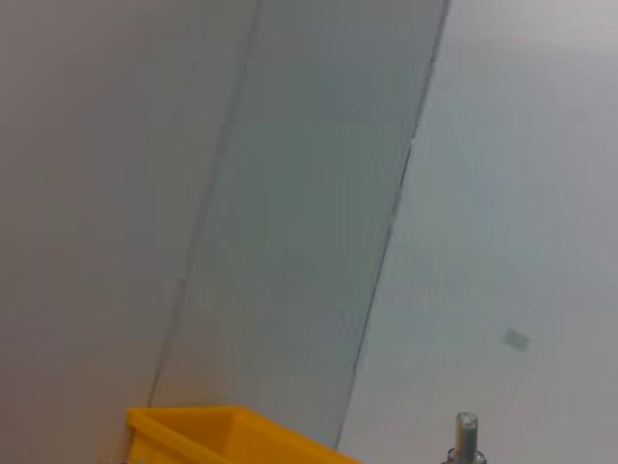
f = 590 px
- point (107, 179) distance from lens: 416 millimetres.
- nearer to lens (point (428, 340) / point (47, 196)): Point (47, 196).
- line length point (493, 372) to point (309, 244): 302 millimetres.
